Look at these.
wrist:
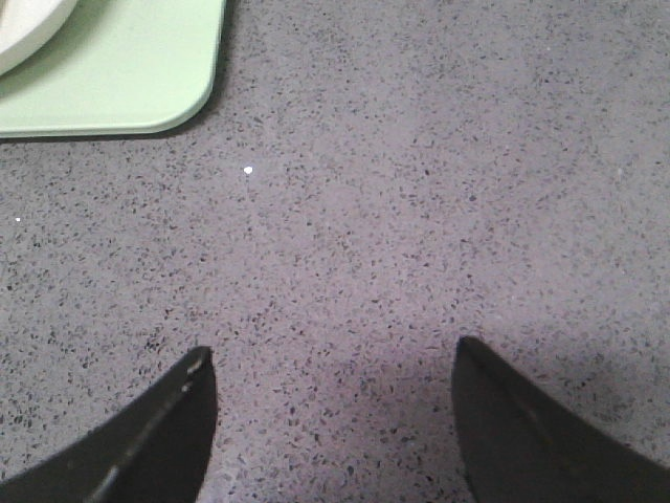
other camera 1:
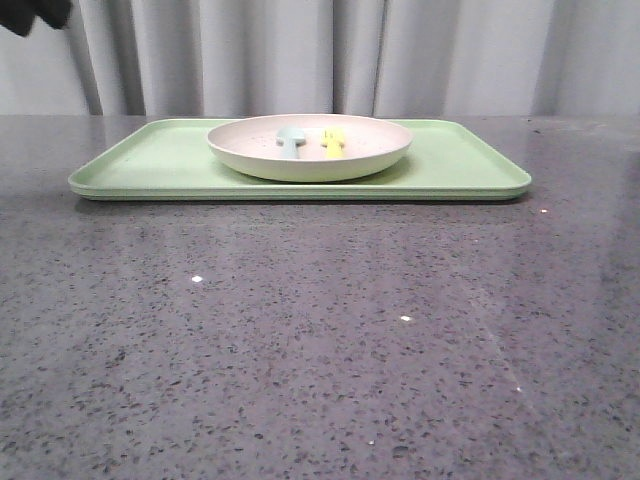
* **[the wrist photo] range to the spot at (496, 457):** 9.0 centimeters
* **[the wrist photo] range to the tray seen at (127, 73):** 31.1 centimeters
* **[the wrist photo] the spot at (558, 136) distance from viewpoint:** 27.0 centimeters
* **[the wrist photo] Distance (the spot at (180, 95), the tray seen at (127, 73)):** 4.4 centimeters
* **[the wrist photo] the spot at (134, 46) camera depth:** 32.1 centimeters
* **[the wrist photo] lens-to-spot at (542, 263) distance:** 23.9 centimeters
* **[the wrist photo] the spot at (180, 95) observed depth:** 29.5 centimeters
